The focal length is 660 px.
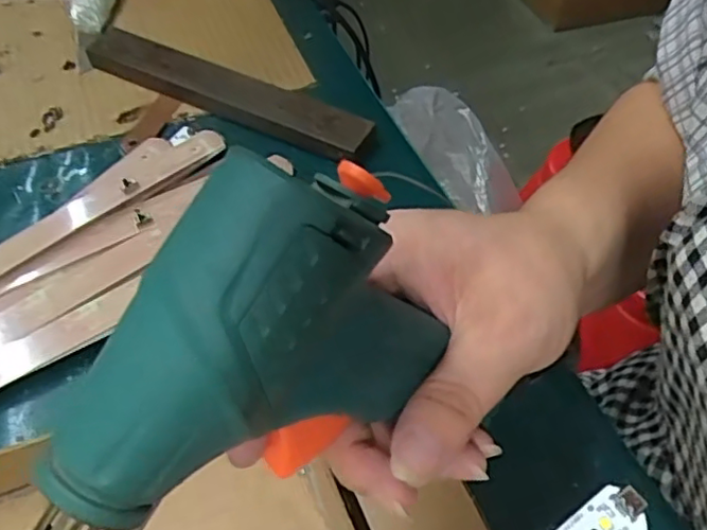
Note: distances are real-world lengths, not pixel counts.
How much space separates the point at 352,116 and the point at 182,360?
30.4 centimetres

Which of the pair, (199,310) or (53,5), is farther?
(53,5)

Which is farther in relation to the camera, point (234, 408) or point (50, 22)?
point (50, 22)

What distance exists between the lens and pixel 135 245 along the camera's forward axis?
1.160 feet

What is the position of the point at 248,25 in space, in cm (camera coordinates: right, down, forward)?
(-7.9, -18.1, 50.3)

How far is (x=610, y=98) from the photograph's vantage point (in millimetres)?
1613

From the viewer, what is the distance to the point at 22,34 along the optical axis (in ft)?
1.62

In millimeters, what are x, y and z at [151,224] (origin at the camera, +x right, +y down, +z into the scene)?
(-110, -22, 360)

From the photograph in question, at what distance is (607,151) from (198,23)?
1.089ft

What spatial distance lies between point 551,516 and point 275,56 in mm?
360

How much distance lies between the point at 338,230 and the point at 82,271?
0.25 meters

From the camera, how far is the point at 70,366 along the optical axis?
1.066 feet

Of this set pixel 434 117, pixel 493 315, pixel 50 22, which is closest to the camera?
pixel 493 315

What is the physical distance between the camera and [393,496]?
0.618 ft

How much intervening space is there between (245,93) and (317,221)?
1.027 feet

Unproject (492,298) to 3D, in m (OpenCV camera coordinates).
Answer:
(0.042, 0.010, 0.199)

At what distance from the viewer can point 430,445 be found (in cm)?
18.5

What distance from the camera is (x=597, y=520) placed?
0.22m

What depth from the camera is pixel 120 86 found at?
1.512ft

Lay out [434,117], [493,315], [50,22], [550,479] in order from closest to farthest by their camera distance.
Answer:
[493,315]
[550,479]
[50,22]
[434,117]

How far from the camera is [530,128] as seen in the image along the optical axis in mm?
1535

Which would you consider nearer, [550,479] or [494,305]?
[494,305]

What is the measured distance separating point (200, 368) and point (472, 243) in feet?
0.34
